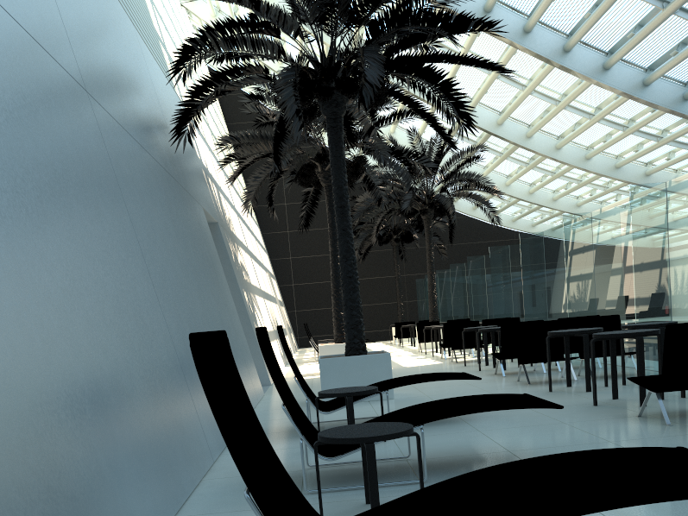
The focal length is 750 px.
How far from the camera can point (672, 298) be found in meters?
10.5

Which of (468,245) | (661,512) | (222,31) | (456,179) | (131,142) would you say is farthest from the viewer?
(468,245)

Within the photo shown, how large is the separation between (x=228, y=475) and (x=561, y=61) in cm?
1422

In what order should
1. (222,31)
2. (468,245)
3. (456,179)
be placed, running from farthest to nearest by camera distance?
(468,245) > (456,179) > (222,31)

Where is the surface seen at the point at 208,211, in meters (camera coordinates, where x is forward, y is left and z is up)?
(13.64, 2.38, 0.78)

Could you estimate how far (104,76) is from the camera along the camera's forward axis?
7743 millimetres

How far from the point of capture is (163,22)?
59.6ft

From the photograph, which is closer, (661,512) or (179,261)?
(661,512)

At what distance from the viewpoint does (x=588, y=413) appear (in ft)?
24.4

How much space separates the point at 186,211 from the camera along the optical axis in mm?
10575

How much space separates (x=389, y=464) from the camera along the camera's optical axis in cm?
568

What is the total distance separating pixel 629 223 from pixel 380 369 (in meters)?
4.67

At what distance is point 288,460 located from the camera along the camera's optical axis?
6.24 m

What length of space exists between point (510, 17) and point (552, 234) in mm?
4984

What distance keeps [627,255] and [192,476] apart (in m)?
8.74

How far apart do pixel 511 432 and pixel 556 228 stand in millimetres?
9382

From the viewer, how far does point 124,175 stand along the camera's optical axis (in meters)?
6.99

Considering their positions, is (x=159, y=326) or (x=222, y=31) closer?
(x=159, y=326)

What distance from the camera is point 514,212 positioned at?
35.6 metres

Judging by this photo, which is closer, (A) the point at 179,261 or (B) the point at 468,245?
(A) the point at 179,261

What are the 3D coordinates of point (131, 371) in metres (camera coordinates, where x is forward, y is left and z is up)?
(4.83, 1.37, -0.73)

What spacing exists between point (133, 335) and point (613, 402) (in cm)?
537

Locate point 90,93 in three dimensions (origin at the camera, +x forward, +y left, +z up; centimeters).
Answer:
(675, 214, 135)
